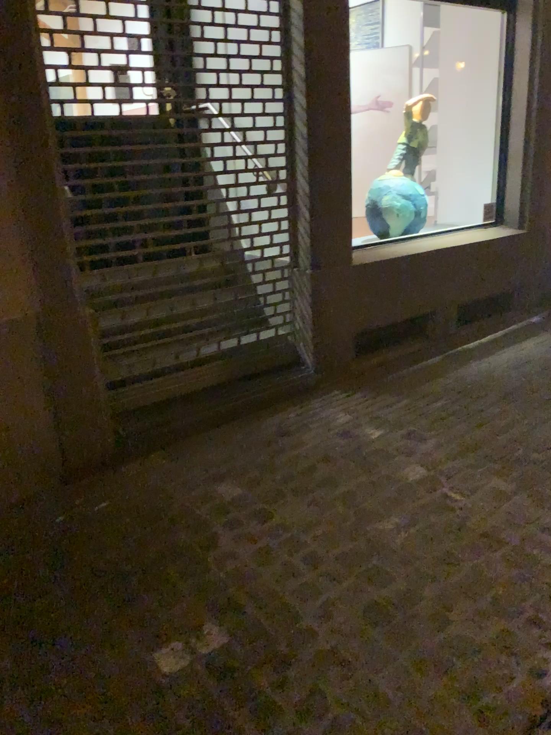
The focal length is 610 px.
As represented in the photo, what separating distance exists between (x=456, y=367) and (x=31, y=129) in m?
2.42

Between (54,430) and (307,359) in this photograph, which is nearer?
(54,430)

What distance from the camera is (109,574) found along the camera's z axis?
202cm

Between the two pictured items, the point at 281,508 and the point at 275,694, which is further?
the point at 281,508

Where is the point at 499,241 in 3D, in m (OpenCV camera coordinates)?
(1.45, -0.76, 3.93)

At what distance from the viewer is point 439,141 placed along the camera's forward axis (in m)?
4.37

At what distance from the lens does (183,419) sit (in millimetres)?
2879

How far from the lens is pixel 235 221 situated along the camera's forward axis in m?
2.99

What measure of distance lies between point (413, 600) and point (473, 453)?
2.96ft

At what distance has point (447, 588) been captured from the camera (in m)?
1.86

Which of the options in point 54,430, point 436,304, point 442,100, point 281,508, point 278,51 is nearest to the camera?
point 281,508

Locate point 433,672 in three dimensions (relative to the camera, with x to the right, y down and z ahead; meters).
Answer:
(0.41, 0.81, 1.59)

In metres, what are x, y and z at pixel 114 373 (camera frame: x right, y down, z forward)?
(-0.73, 0.06, 2.80)

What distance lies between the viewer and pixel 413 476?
2.44 m

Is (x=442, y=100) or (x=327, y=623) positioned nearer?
(x=327, y=623)

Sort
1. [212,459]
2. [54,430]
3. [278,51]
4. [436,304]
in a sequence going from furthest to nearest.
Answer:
[436,304] → [278,51] → [212,459] → [54,430]

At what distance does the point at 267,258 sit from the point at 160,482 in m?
1.29

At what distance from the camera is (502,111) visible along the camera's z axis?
390 cm

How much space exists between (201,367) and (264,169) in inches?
40.9

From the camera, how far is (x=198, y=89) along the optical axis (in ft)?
8.95

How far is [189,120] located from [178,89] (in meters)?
0.14

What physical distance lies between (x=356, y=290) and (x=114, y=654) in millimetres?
2194

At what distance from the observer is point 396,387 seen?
3.21 metres
